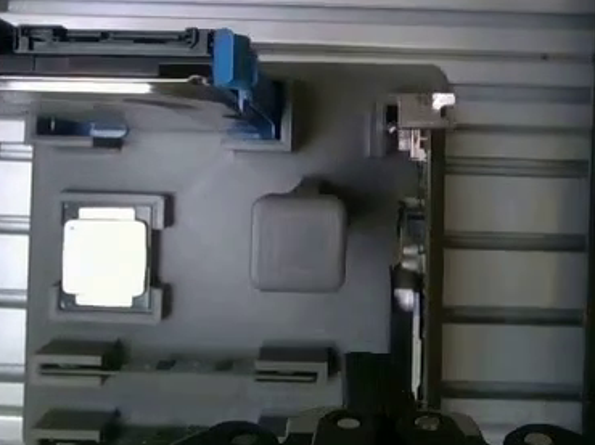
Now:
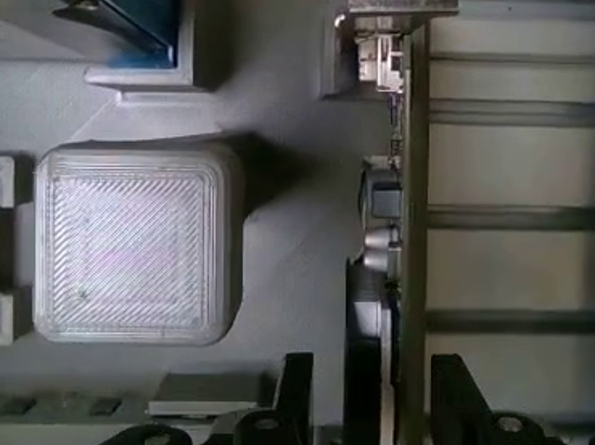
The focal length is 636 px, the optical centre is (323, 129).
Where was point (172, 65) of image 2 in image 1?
[275, 137]
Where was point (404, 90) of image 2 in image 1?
[426, 161]
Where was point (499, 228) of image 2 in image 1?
[495, 248]
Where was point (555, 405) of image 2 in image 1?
[533, 375]
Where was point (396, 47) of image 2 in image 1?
[423, 134]
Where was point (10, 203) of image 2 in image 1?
[160, 226]
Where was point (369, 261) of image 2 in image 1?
[404, 264]
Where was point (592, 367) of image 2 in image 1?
[563, 349]
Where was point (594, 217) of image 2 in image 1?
[561, 241]
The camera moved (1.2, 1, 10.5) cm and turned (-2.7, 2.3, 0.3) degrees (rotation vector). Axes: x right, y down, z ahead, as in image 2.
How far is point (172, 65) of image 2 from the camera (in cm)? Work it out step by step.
Match in image 1: (275, 137)
Lens distortion: small
With the camera's turn undone = (275, 137) rotated by (2.7, -2.3, -0.3) degrees = (249, 107)
Shift in x = 249 - 172 = 77 px
Pixels from centre = 249 - 323 = -74 px
Depth = (focal length * move right - pixels from centre * move ahead) / shift = (636 * 1.2 - (-74) * 10.5) / 77 = (763.2 - (-777)) / 77 = 1540.2 / 77 = 20.0 cm
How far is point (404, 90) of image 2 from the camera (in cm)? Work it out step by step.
Match in image 1: (426, 161)
Lens distortion: small
With the camera's turn undone = (426, 161) rotated by (2.7, -2.3, -0.3) degrees = (400, 130)
Shift in y = 130 - 90 = 40 px
Pixels from centre = 130 - 129 = 1 px
Depth = (focal length * move down - pixels from centre * move ahead) / shift = (636 * 1 - 1 * 10.5) / 40 = (636 - 10.5) / 40 = 625.5 / 40 = 15.6 cm
